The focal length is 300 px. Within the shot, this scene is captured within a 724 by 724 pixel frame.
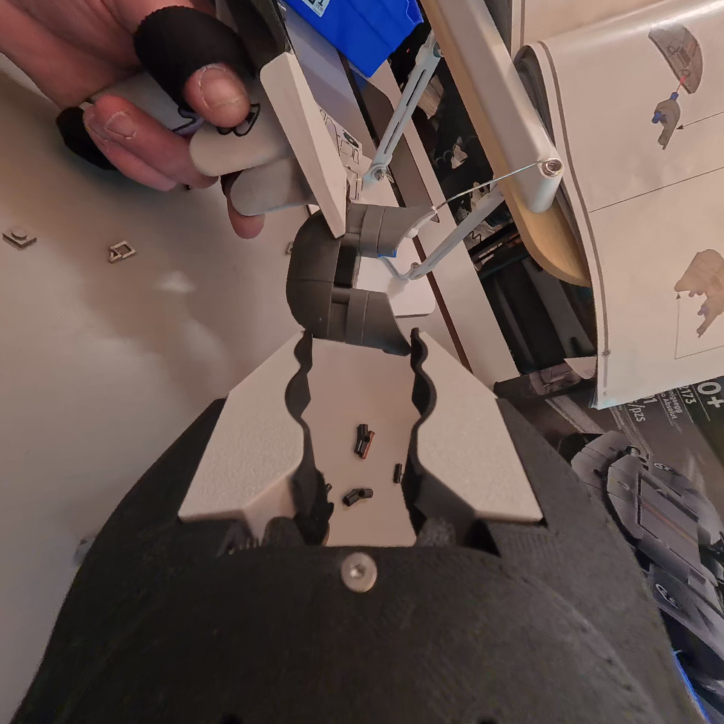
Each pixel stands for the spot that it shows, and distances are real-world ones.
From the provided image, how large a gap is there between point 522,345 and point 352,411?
44.61 inches

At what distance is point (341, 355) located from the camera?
0.868ft

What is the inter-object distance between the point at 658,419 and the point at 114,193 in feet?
1.52

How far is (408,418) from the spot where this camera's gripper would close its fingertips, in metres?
0.16

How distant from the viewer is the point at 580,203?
18.6cm

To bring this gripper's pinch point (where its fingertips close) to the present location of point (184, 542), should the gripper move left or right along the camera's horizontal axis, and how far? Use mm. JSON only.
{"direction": "left", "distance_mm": 34}

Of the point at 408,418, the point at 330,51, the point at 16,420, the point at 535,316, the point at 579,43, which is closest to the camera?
the point at 16,420

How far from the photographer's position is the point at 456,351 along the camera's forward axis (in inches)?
15.80

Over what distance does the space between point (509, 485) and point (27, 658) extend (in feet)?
0.59

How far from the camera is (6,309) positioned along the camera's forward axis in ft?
0.45

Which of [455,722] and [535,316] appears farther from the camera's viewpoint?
[535,316]

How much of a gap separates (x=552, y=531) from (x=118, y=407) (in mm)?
185

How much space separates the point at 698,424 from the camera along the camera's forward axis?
10.44 inches

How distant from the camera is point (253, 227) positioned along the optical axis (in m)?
0.17

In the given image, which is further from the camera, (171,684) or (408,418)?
(408,418)

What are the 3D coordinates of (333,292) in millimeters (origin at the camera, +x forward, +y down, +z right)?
(133, -30, -13)

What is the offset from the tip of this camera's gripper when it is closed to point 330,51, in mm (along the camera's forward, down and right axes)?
(292, -439, -46)

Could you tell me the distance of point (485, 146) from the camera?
21.7 centimetres

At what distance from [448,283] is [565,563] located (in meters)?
0.44

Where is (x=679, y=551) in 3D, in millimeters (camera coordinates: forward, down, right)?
(282, 177, 295)

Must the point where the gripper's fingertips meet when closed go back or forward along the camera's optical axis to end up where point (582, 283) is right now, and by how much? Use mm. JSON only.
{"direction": "forward", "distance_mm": 47}

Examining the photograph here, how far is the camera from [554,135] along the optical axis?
183mm

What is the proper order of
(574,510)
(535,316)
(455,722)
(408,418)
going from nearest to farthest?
(455,722), (574,510), (408,418), (535,316)

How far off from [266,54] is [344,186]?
2.02 inches

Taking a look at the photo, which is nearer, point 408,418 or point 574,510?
point 574,510

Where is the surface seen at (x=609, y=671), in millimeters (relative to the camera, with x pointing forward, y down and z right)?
(40, 41, 33)

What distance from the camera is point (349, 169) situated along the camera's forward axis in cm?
35.1
